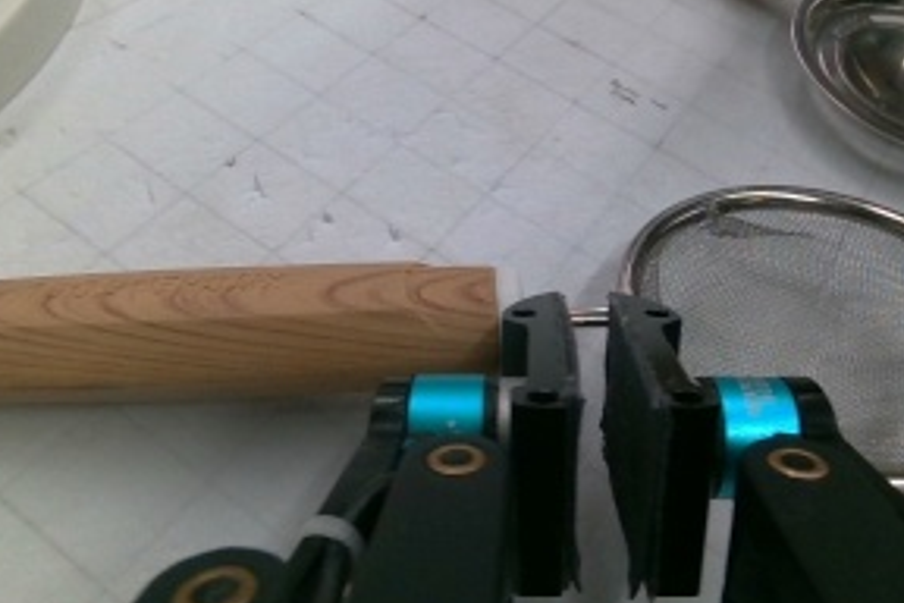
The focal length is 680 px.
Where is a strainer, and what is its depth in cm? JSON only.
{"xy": [820, 290], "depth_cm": 14.1}
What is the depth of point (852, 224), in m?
0.150
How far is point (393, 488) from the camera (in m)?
0.064
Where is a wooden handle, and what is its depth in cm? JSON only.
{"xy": [315, 328], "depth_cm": 9.9}
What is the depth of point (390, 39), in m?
0.171
